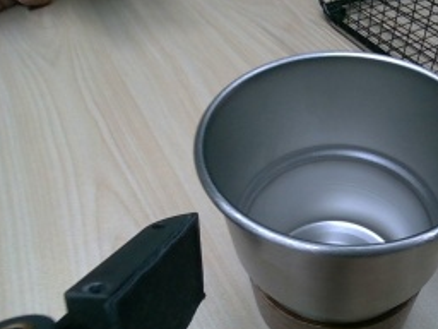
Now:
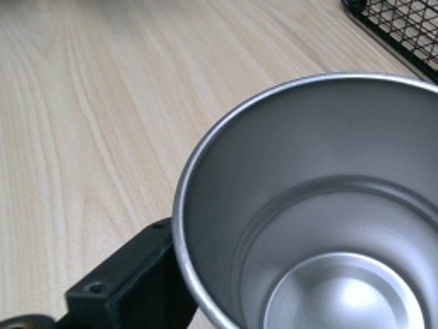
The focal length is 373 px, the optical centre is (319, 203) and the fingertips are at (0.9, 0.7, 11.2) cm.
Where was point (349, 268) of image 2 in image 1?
[335, 233]
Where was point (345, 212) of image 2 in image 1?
[331, 180]
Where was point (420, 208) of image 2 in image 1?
[393, 169]
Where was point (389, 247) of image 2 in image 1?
[368, 212]
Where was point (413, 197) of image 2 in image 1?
[387, 161]
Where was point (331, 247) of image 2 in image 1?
[319, 216]
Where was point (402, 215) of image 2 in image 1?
[379, 177]
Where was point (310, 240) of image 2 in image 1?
[301, 209]
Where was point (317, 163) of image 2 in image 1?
[306, 133]
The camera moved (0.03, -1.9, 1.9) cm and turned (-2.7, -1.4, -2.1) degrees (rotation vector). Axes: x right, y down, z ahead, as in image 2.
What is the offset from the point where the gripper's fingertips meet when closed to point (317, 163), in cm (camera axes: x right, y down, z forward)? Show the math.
Match in image 1: (306, 133)
Lens distortion: small
Without the rotation = (306, 133) rotated by (2.7, 1.4, 2.1) degrees = (318, 114)
Parallax in y = 114 - 163 = -49 px
Pixels from centre = 114 - 203 = -89 px
Depth = (focal length * move down - pixels from centre * move ahead) / parallax = (373 * (-1.9) - (-89) * 1.9) / (-49) = (-708.7 - (-169.1)) / (-49) = -539.6 / (-49) = 11.0 cm
Right of the camera = (x - centre x) * depth / focal length = (317 - 319) * 11.0 / 373 = -0.1 cm
Down from the camera = (y - centre y) * depth / focal length = (163 - 203) * 11.0 / 373 = -1.2 cm
Offset = (right, down, depth) - fingertips = (-0.1, -1.2, 11.0) - (0.9, 0.7, 11.2) = (-1.0, -1.9, -0.2) cm
Is that point where the fingertips would close? no
